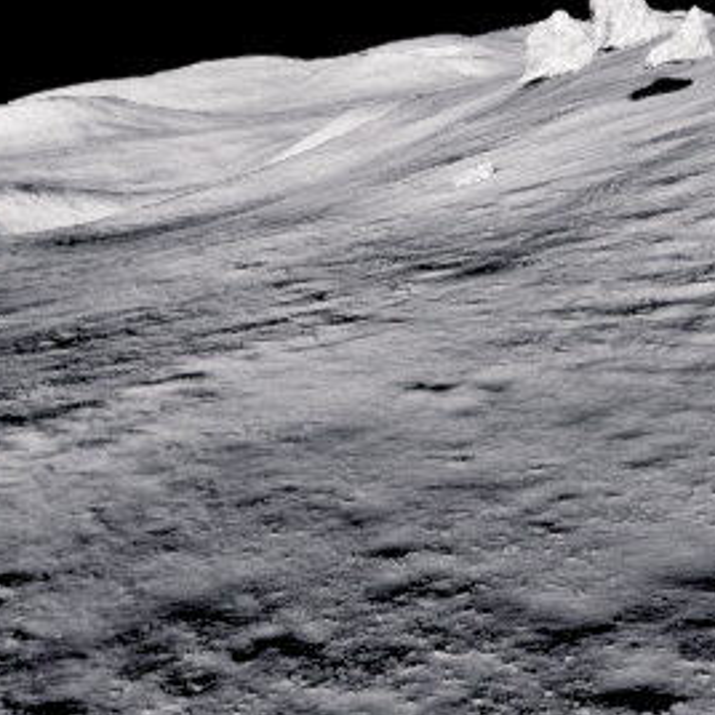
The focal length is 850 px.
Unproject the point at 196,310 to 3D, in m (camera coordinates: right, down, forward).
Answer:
(-5.52, -1.50, 29.92)

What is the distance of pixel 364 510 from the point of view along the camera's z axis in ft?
38.8

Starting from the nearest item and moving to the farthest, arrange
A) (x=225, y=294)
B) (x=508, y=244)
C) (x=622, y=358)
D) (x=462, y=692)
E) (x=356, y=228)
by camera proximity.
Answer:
(x=462, y=692) → (x=622, y=358) → (x=508, y=244) → (x=225, y=294) → (x=356, y=228)

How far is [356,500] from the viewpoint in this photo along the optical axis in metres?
12.3

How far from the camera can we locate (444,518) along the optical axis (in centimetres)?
1104

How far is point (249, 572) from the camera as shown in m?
10.8

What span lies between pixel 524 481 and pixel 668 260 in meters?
11.5

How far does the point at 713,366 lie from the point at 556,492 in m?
4.75

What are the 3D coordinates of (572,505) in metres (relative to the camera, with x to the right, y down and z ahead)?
(2.73, 1.90, 10.57)

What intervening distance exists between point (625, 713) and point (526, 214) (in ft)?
82.4

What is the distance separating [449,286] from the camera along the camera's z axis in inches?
953

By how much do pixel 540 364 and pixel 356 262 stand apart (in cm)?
1539

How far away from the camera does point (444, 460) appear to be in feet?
42.6

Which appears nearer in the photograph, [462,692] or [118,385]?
[462,692]

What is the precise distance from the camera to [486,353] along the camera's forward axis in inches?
702

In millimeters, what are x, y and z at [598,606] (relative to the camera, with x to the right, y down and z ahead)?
(2429, 2518, 8302)

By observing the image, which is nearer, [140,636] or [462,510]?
[140,636]

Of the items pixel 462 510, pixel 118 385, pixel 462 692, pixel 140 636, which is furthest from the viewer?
pixel 118 385

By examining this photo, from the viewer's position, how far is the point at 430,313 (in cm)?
2217

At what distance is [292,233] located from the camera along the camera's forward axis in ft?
138

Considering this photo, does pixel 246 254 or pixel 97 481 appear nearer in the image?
pixel 97 481

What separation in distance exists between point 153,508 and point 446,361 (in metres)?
7.07

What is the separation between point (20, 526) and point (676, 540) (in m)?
10.4
